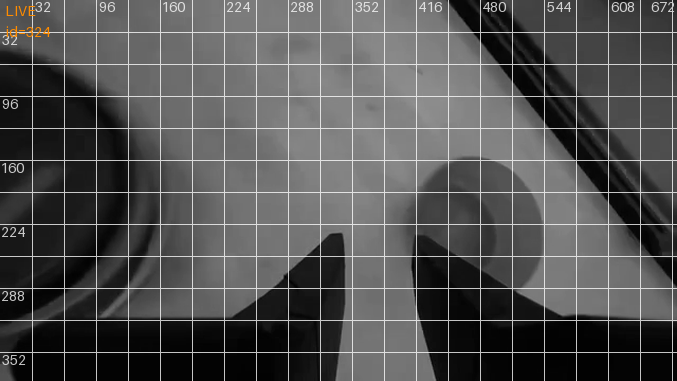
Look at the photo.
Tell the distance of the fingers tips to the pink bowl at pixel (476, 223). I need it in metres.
0.258 meters
